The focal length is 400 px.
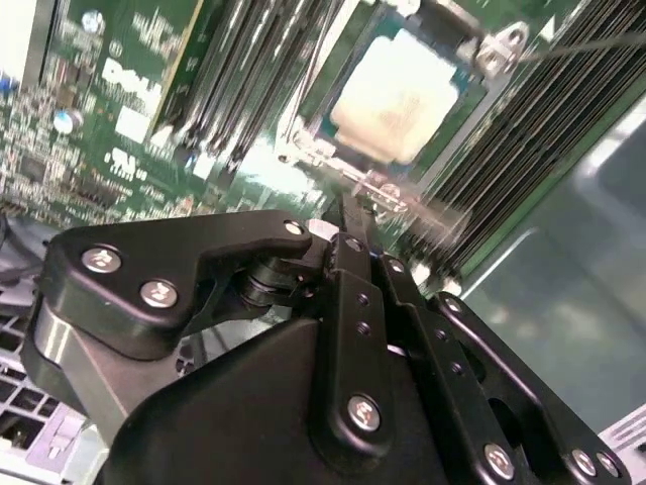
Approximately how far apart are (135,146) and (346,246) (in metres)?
0.125

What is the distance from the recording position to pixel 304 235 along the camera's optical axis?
0.387 feet

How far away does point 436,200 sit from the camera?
19.9 cm

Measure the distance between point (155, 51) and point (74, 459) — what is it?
0.181 m

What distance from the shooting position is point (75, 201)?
20.4cm

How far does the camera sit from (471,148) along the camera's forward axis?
18.5cm

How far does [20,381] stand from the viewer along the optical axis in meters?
0.207

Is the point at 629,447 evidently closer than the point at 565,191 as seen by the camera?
Yes

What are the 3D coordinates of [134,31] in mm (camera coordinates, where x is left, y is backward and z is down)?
(77, -163, -86)

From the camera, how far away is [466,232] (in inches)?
8.17

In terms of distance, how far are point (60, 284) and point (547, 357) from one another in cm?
16.8

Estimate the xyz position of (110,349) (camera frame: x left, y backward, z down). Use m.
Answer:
(0.036, -0.068, 0.019)

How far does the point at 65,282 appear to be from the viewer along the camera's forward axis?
0.210 ft

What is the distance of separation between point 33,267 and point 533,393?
0.230 meters

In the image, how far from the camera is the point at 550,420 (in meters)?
0.087

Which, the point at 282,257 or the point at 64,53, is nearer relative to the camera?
the point at 282,257

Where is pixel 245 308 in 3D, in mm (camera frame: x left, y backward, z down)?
(21, -108, 18)

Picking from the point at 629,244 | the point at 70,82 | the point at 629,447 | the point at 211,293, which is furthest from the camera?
the point at 70,82

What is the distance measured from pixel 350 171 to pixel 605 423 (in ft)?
0.443

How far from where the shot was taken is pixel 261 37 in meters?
0.162

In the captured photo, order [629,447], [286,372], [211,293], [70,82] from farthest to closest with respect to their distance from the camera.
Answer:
[70,82] → [629,447] → [211,293] → [286,372]
